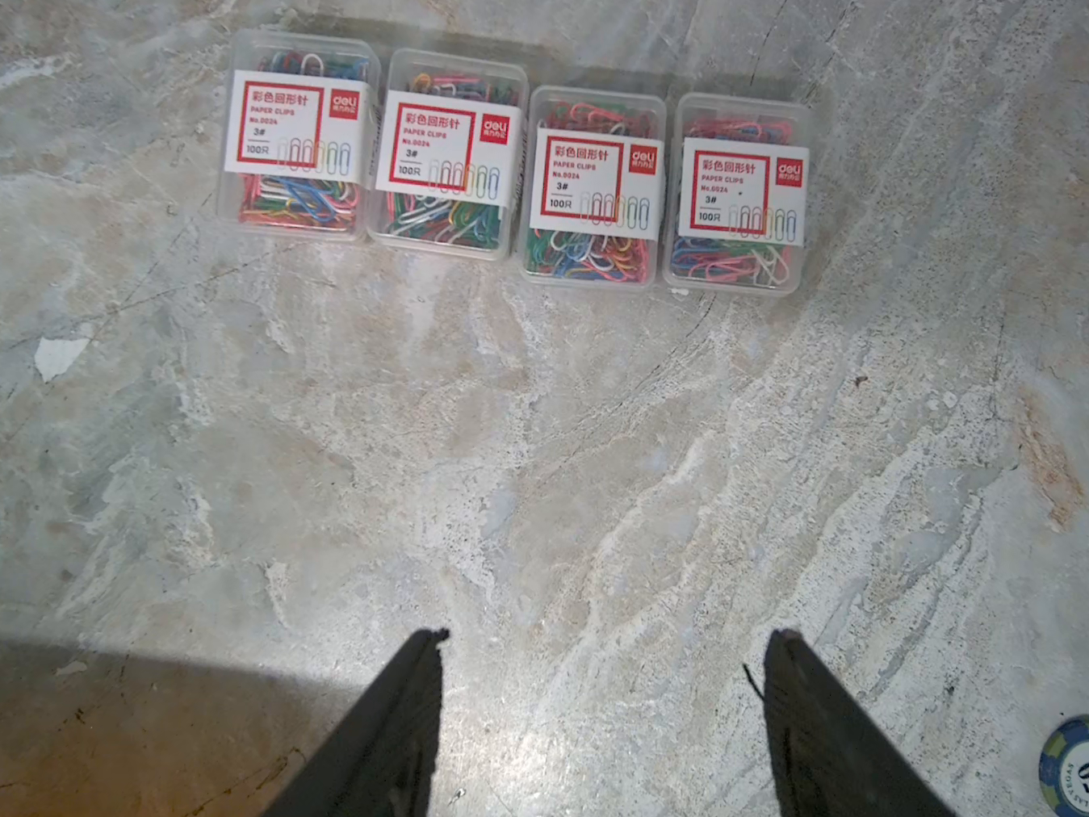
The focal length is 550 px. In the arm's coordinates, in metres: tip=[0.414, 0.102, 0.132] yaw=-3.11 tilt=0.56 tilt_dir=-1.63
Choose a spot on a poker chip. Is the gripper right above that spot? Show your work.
Poker chip: pixel (1088, 773)
Where the gripper would land: (577, 520)
Error right in the picture: about 0.210 m
Error up in the picture: about -0.095 m
Picture right, in the arm's axes = (cos(yaw), sin(yaw)) = (cos(-3.11), sin(-3.11)) = (-1.000, -0.032)
Picture up, in the arm's axes = (-sin(yaw), cos(yaw)) = (0.032, -1.000)
Move = error right * picture right + error up * picture up = 0.210 * (-1.000, -0.032) + (-0.095) * (0.032, -1.000) = (-0.213, 0.088) m
Target = tip + move = (0.414, 0.102) + (-0.213, 0.088) = (0.201, 0.190) m
Length of the move = sqrt((-0.213)^2 + 0.088^2) = 0.230 m
Lined up (within 0.02 m)? 0.230 >= 0.02, so no
